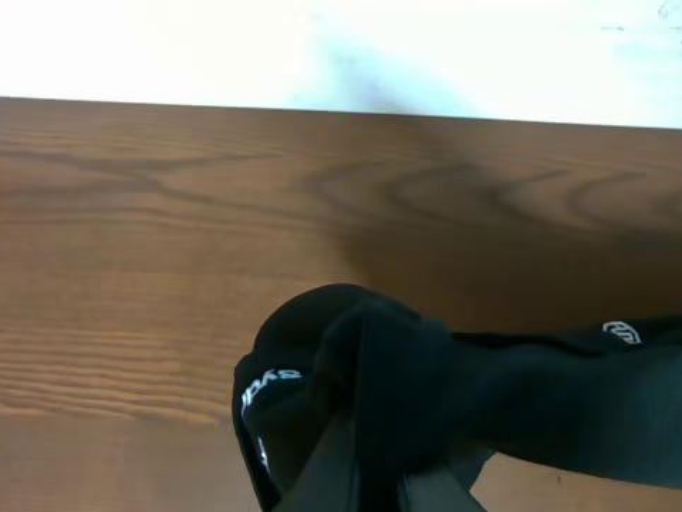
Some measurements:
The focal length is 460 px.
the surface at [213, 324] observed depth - 47.3 cm
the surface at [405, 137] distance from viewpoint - 53.7 cm
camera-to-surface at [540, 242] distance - 48.4 cm
